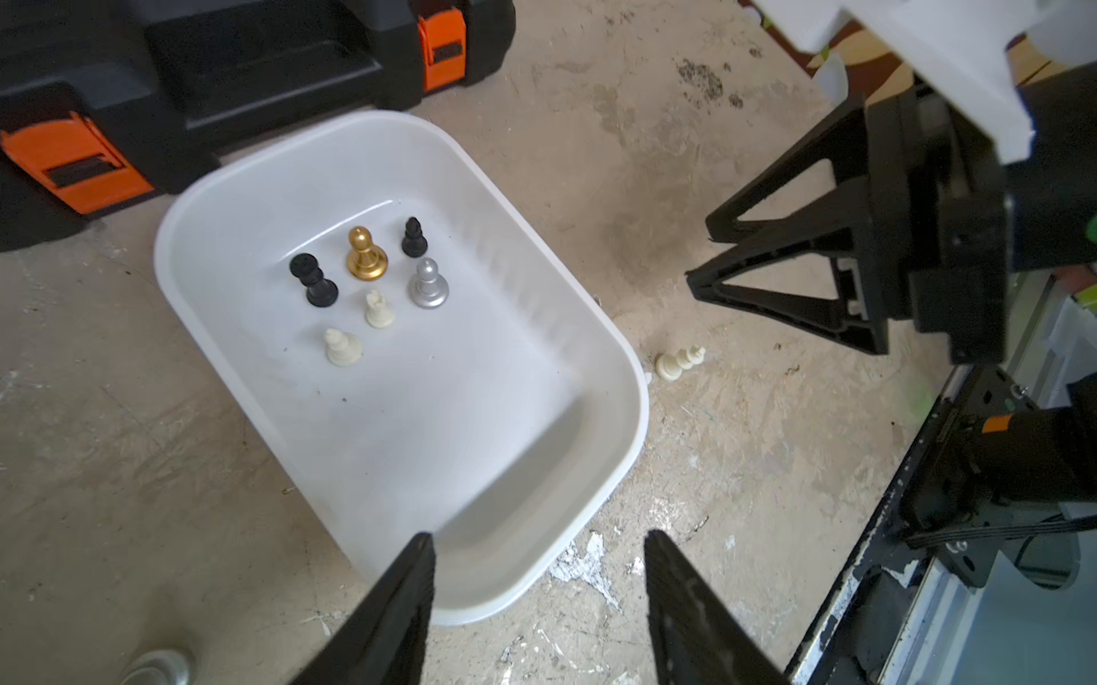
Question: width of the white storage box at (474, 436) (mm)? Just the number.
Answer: 162

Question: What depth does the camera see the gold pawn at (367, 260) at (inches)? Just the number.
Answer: 9.8

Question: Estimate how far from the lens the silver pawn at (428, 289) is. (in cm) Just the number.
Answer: 25.3

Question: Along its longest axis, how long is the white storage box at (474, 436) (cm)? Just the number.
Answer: 24.5

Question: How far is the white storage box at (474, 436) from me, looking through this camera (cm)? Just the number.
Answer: 24.4

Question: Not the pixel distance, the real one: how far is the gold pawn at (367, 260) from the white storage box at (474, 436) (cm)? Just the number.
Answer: 12.7

